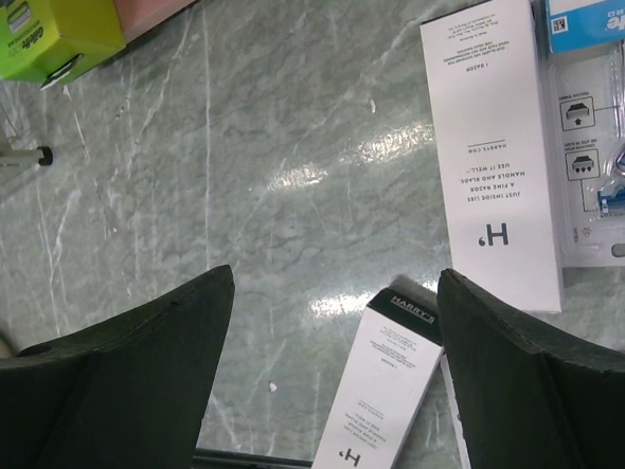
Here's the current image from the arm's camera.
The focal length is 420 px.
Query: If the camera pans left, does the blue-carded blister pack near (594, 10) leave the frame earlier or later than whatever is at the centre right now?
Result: earlier
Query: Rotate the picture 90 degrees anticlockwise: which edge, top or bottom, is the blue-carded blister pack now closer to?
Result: top
